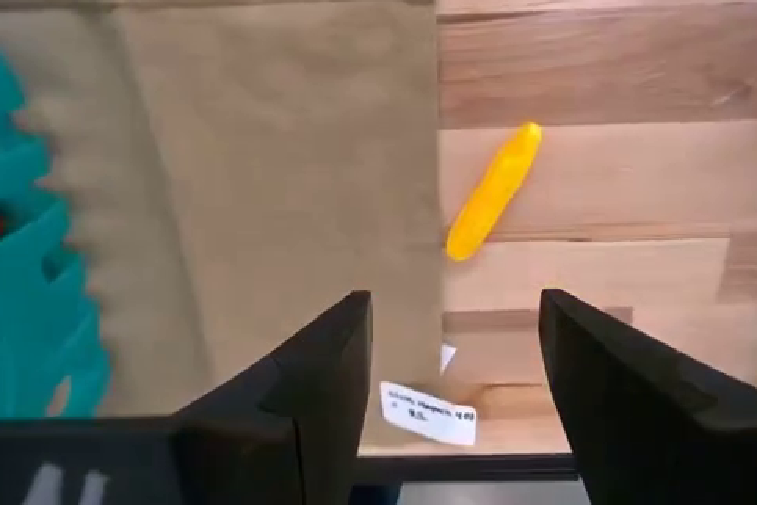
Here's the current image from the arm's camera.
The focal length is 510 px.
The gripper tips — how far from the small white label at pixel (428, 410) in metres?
0.17
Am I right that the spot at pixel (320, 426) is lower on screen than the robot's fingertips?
yes
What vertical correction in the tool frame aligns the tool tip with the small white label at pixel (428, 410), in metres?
down by 0.13
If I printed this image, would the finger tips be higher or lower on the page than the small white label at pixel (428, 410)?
higher
